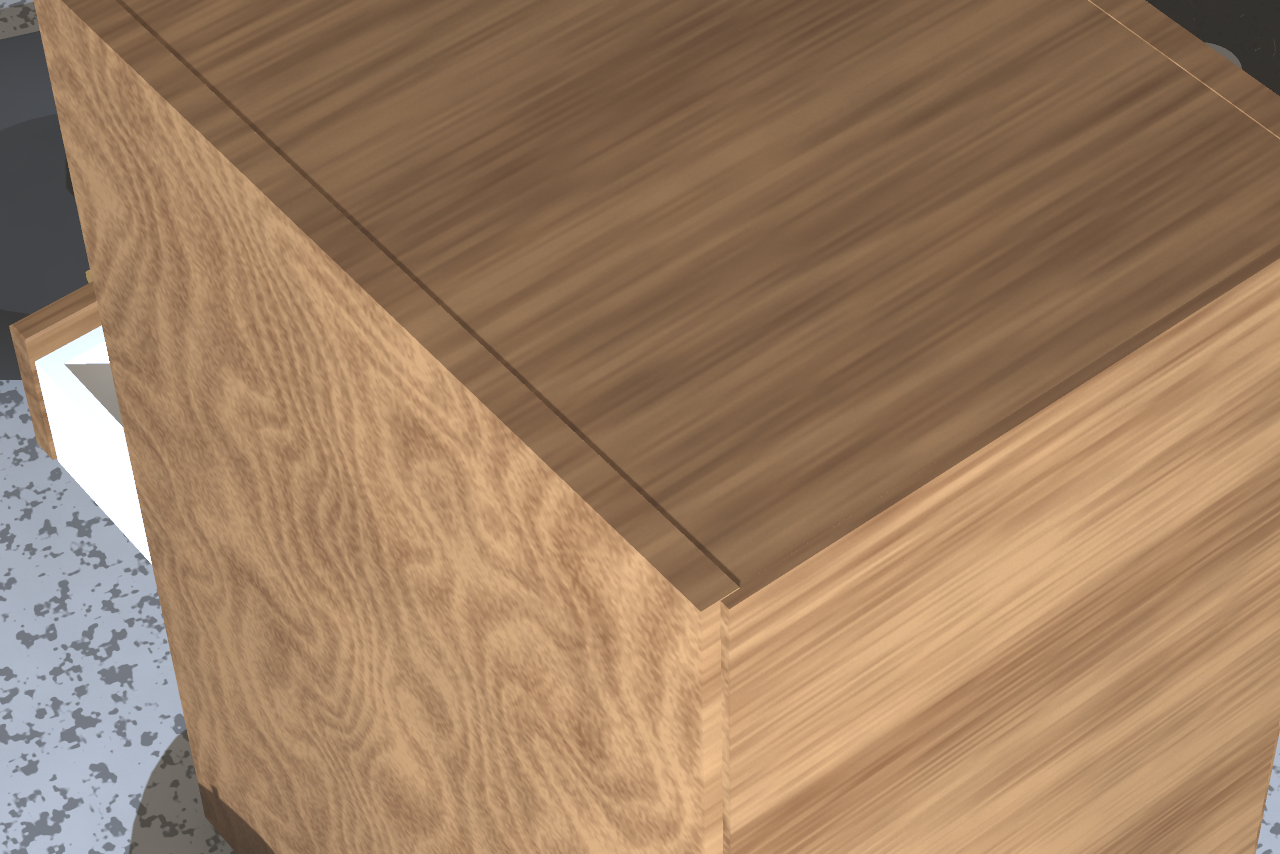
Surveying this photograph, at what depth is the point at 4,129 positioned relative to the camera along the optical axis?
1.57m

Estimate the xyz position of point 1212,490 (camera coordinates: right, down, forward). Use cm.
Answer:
(16.4, 1.8, 94.5)

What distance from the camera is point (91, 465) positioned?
126.5cm

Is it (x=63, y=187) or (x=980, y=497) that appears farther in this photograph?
(x=63, y=187)

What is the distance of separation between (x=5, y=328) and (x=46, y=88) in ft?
0.53

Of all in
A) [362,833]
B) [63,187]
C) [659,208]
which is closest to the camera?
[659,208]

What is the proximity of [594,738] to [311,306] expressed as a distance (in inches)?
5.70

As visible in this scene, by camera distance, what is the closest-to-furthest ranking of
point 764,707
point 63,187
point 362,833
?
point 764,707 → point 362,833 → point 63,187

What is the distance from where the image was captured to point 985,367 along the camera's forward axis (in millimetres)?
863

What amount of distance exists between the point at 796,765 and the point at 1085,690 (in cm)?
12.6

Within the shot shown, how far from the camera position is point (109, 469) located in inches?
49.12

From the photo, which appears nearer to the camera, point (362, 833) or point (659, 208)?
point (659, 208)

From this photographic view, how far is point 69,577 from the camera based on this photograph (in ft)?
4.55

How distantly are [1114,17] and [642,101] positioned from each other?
14.0 centimetres

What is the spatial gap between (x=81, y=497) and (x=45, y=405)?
0.14 meters

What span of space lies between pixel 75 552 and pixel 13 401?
0.10 meters

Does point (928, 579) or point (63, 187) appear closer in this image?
point (928, 579)

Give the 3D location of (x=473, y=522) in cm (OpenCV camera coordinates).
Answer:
(-4.6, 2.6, 90.6)

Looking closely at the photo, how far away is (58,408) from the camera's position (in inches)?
49.75

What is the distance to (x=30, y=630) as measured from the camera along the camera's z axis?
1.37 m

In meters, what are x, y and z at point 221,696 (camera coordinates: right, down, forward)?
(-0.152, 0.098, 1.197)

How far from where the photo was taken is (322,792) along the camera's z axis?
45.37 inches

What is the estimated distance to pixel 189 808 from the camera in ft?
4.28
